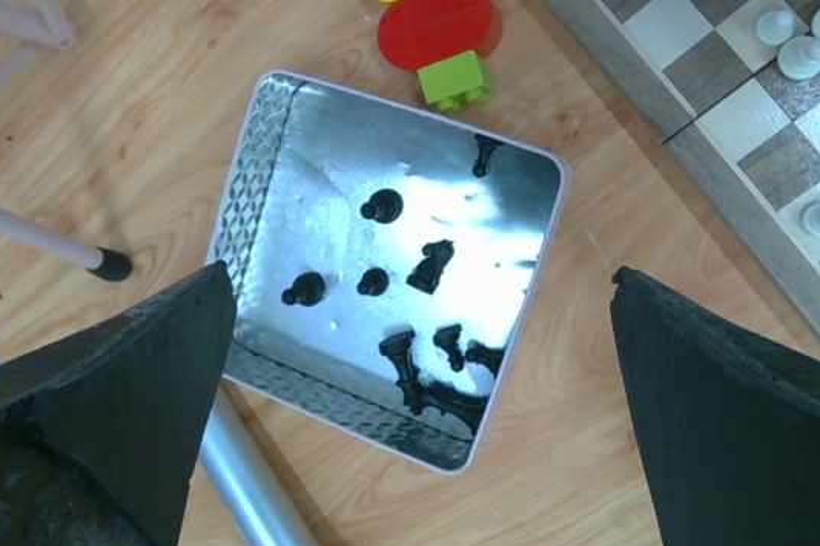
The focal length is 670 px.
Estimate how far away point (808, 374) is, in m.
0.089
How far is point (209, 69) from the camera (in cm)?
41.6
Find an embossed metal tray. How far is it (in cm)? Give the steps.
Location: (337, 143)
Edge pixels: (323, 419), (420, 111)
Apparent span = √((420 - 323)² + (419 - 111)²) = 323 px
Real span ≈ 18.0 cm
Depth = focal length × real span / apparent span = 670 × 18.0 / 323 = 37.3 cm
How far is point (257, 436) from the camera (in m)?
0.418
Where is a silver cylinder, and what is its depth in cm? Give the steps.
Location: (278, 534)
Edge pixels: (225, 504), (274, 475)
Apparent span = √((274 - 225)² + (504 - 475)²) = 57 px
Real span ≈ 3.1 cm
Depth = focal length × real span / apparent span = 670 × 3.1 / 57 = 36.4 cm
